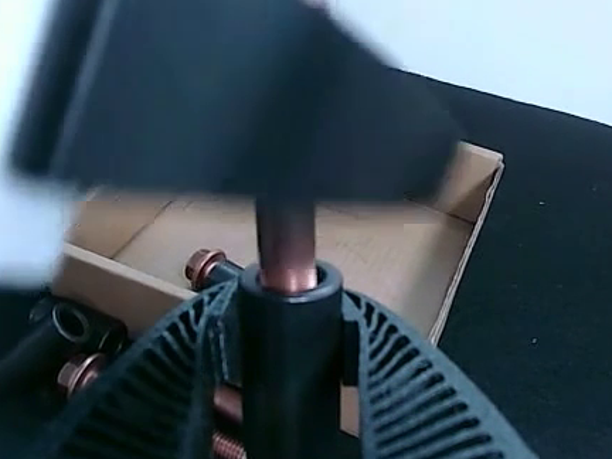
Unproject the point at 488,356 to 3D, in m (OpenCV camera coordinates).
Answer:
(0.076, 0.053, 0.269)

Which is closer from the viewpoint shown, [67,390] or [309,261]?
[309,261]

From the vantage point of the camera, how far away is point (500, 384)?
0.26m

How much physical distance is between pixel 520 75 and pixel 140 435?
41.7cm

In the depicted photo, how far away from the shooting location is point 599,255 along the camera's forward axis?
1.054ft

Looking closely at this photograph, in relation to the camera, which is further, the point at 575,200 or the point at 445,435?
the point at 575,200

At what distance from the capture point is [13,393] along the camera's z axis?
0.24 metres

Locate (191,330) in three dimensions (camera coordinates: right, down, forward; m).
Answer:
(-0.020, 0.018, 0.114)

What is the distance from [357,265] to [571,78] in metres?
0.24

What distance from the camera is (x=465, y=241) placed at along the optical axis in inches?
12.68

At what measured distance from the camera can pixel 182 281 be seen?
0.29 m

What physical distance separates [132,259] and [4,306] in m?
0.05

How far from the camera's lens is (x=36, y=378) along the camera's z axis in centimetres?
24.1

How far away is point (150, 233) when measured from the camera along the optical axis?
31.0 cm

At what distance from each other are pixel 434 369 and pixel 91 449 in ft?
0.17

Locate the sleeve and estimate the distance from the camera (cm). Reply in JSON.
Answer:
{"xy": [282, 378], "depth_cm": 11.8}

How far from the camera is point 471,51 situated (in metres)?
0.45

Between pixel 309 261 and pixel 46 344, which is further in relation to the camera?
pixel 46 344
